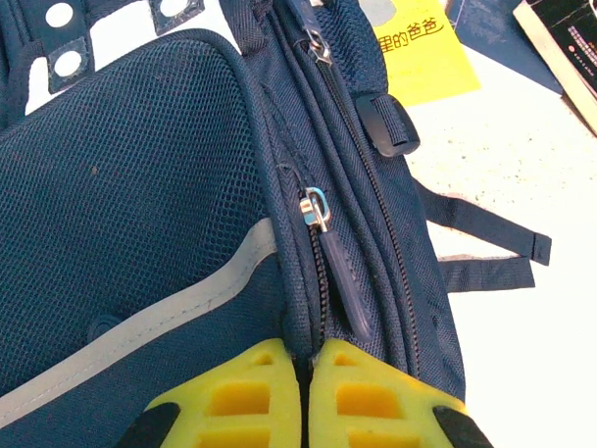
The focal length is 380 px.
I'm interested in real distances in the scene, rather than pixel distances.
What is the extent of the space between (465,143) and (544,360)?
0.181 meters

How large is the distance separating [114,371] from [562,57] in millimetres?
420

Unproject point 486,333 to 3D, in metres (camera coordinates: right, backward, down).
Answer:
(0.139, -0.280, 0.081)

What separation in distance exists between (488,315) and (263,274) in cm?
24.7

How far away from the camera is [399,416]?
0.203 feet

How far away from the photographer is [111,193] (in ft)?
0.407

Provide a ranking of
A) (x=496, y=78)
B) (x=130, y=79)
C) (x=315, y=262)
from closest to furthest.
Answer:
(x=315, y=262)
(x=130, y=79)
(x=496, y=78)

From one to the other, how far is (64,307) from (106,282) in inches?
0.73

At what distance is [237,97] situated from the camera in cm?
10.7

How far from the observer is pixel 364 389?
0.070 metres

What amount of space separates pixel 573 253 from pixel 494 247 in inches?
2.95

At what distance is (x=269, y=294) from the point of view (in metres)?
0.096

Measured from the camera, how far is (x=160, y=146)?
0.122 meters

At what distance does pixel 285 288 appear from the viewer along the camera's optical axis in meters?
0.087

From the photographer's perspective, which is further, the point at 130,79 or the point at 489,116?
the point at 489,116

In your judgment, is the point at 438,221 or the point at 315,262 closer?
the point at 315,262

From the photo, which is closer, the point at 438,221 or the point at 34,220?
the point at 34,220

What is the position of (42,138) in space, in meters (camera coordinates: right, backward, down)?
(-0.090, -0.133, -0.030)

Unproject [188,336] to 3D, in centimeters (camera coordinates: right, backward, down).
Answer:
(-3.2, -11.1, 3.3)

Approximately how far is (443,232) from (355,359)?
241mm

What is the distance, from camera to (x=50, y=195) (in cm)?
13.0

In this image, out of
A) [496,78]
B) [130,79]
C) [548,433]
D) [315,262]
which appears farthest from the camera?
[496,78]

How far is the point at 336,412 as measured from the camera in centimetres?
6.1
